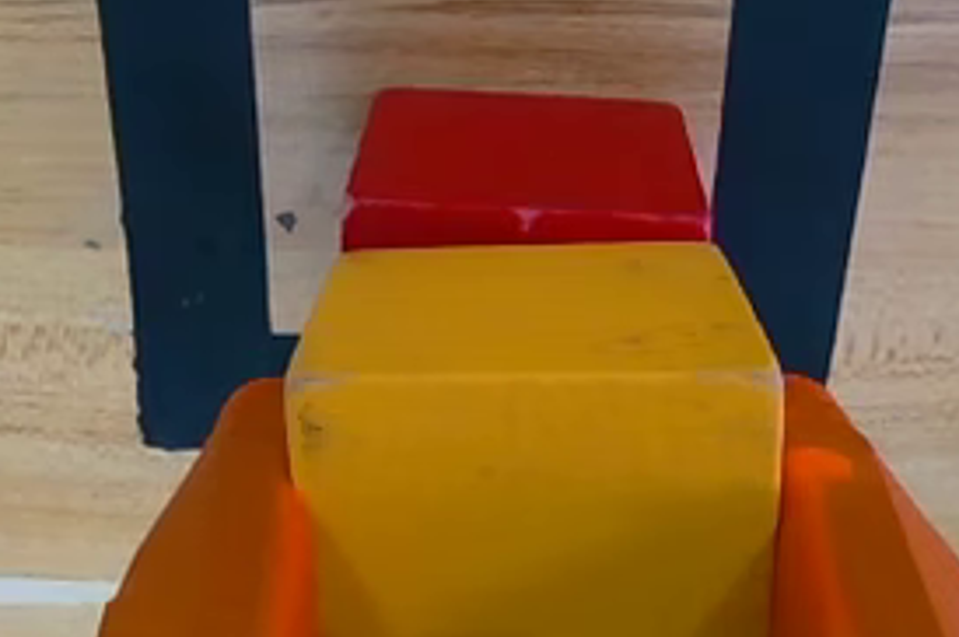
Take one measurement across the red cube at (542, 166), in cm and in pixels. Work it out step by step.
True size ≈ 4.0 cm
Edge pixels: (350, 170), (696, 163)
Size in pixels = sqrt((696 - 350)^2 + (170 - 163)^2) = 346 px
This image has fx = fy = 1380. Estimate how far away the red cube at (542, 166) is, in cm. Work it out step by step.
Depth = focal length * true size / size in pixels = 1380 * 4.0 / 346 = 16.0 cm
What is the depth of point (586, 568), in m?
0.12
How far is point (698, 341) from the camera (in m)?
0.12
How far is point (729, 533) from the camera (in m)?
0.12
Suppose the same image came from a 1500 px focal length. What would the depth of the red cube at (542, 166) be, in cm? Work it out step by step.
Depth = focal length * true size / size in pixels = 1500 * 4.0 / 346 = 17.3 cm
